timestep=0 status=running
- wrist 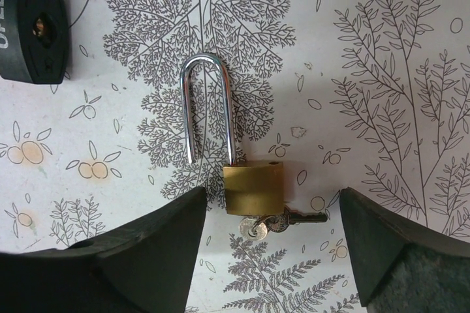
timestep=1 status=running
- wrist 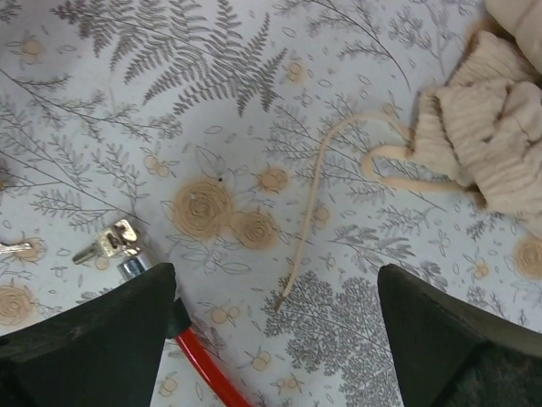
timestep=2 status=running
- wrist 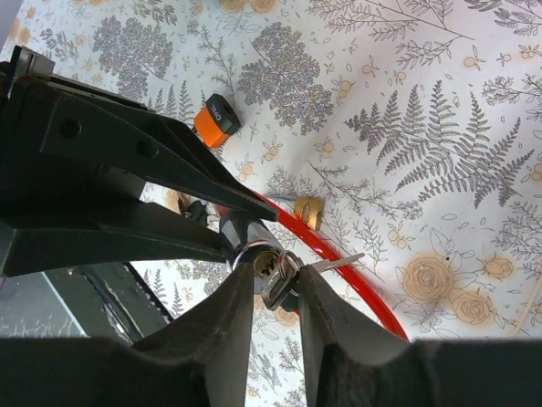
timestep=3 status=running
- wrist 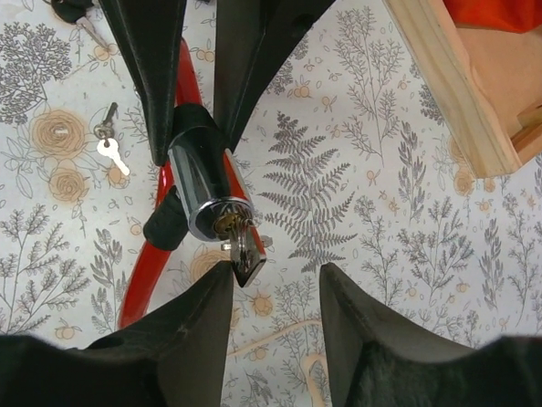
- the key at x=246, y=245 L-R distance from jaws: left 1.0 centimeters
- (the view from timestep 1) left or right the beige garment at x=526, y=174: right
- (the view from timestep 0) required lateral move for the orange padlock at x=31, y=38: left
